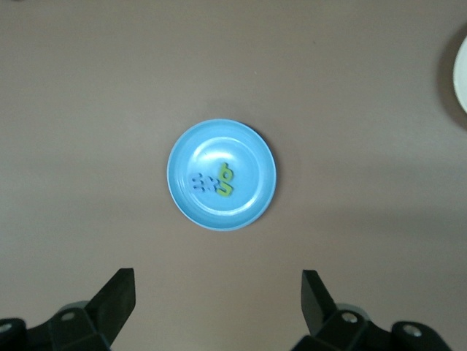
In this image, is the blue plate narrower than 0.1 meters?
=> no
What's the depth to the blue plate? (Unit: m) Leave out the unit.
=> 0.521
